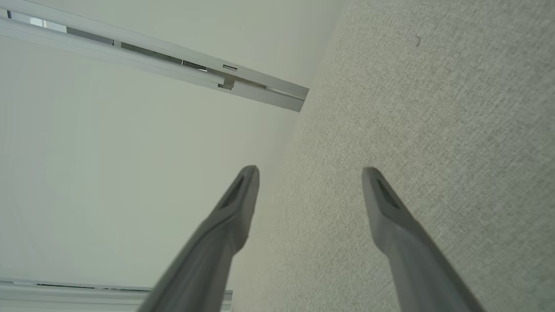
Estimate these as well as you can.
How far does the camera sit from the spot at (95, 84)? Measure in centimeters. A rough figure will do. The spot at (95, 84) sits about 66 centimeters away.
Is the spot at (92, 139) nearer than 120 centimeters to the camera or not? yes
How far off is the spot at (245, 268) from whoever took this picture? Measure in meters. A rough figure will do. That's 0.54 meters.
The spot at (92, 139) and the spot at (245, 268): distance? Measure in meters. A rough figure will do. Best guess: 0.54 meters.
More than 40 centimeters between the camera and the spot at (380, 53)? no
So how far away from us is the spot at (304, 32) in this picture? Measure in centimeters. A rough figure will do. The camera is 63 centimeters from the spot at (304, 32).
